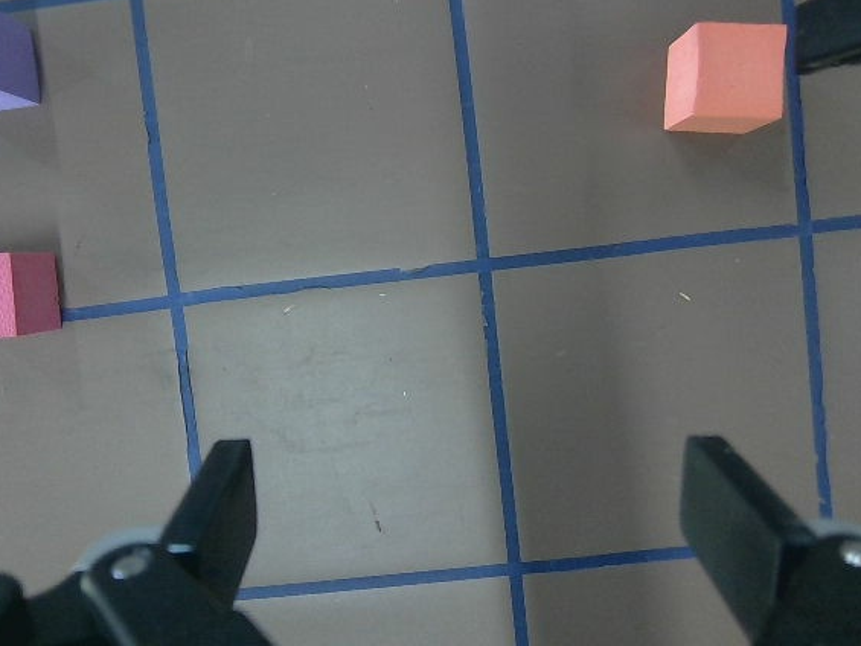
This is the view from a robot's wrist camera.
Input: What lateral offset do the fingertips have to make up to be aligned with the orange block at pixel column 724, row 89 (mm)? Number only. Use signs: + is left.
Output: -183
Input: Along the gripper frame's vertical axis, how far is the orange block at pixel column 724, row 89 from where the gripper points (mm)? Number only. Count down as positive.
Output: -97
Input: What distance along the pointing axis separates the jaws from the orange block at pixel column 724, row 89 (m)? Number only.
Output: 0.339
